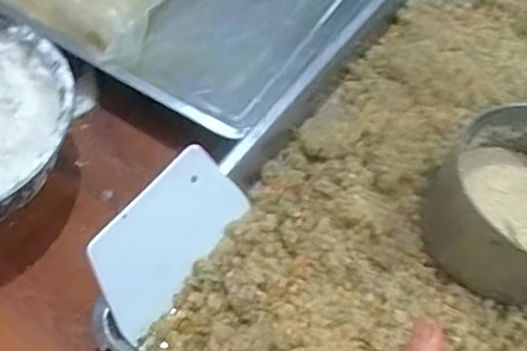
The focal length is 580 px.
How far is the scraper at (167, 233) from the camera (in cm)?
45.0
